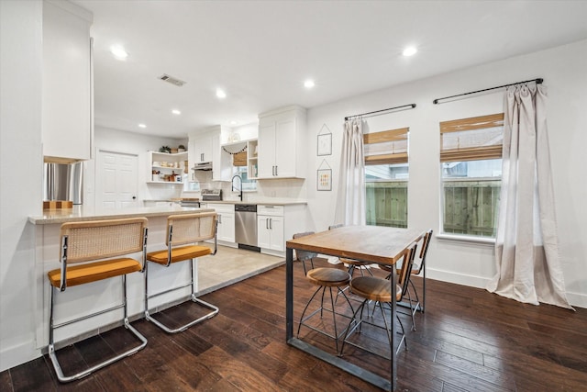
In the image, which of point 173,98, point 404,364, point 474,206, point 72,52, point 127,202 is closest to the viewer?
point 404,364

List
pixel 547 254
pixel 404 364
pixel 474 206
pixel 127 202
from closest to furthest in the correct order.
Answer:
pixel 404 364 < pixel 547 254 < pixel 474 206 < pixel 127 202

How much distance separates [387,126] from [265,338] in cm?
322

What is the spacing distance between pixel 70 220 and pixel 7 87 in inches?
37.9

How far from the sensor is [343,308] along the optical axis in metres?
2.48

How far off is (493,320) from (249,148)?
4599 millimetres

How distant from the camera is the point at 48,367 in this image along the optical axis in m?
1.63

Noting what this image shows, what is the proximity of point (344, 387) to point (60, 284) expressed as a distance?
186cm

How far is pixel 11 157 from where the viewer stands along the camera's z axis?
5.41 feet

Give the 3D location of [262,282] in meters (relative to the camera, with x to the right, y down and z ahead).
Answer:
(-0.40, 1.11, 3.18)

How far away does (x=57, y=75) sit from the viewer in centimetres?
200

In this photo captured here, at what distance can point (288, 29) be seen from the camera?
7.75ft

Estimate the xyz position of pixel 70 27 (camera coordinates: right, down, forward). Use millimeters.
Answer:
(-1856, -1402, 2057)

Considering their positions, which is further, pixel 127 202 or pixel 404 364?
pixel 127 202

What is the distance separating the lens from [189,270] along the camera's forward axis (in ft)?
8.57

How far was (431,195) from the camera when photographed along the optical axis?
334cm

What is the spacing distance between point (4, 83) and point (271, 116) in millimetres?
3436

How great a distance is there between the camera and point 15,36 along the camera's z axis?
5.50ft

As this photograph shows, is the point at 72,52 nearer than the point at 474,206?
Yes

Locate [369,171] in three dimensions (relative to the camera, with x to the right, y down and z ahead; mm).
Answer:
(1197, -392, 3916)

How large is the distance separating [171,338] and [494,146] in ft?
12.9

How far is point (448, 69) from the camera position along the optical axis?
311 cm

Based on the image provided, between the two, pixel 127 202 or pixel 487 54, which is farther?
pixel 127 202
